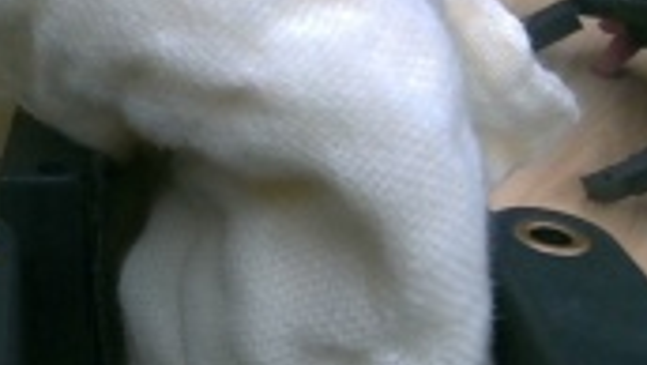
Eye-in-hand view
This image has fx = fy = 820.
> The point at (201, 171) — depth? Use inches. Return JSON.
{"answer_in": 3.0}
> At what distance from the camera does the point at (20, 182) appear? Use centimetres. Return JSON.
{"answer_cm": 7.5}
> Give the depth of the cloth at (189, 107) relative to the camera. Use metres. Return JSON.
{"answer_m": 0.070}
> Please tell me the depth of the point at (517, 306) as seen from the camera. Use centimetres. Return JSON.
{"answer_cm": 7.4}
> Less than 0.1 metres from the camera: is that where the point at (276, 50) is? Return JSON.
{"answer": true}
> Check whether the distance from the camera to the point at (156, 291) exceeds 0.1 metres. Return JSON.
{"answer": false}
